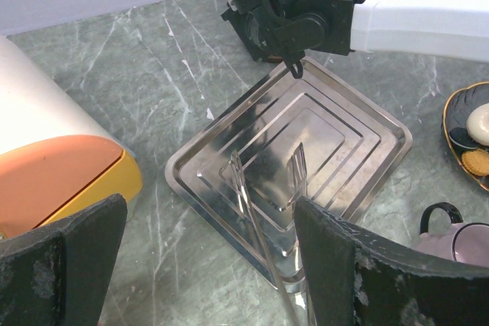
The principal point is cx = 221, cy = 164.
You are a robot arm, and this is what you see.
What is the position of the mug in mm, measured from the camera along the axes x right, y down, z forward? (314, 99, 361)
